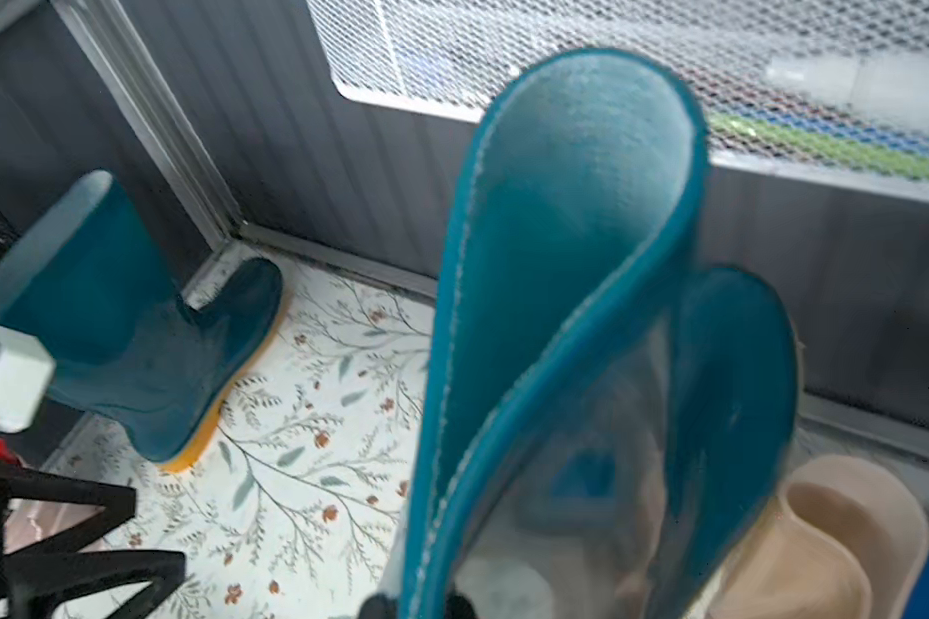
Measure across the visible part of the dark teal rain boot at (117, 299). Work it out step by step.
Actual size ≈ 25.0 cm
Opposite edges: (22, 237), (235, 378)
Size in pixels = √((235 − 22)² + (378 − 237)²) = 255 px
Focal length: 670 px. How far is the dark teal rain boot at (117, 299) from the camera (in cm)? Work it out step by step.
Distance = focal length × actual size / size in pixels = 670 × 25.0 / 255 = 65.7 cm
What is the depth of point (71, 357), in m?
0.55
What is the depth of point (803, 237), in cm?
49.4
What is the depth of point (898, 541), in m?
0.27
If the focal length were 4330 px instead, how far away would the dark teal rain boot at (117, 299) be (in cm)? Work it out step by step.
Distance = focal length × actual size / size in pixels = 4330 × 25.0 / 255 = 424.5 cm
